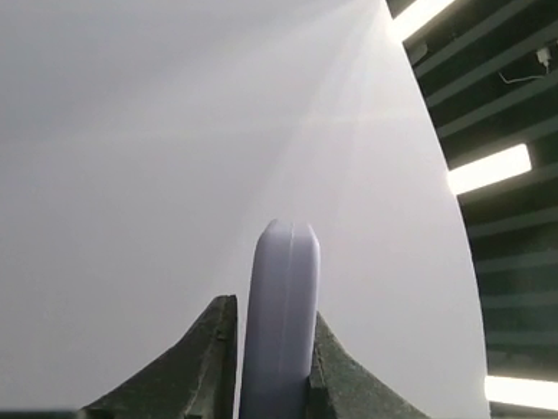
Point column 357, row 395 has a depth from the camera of 8.5 centimetres.
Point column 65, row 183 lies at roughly 68.3 centimetres from the camera.
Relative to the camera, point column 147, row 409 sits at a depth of 7.7 centimetres.
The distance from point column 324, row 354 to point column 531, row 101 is 268.7 centimetres.
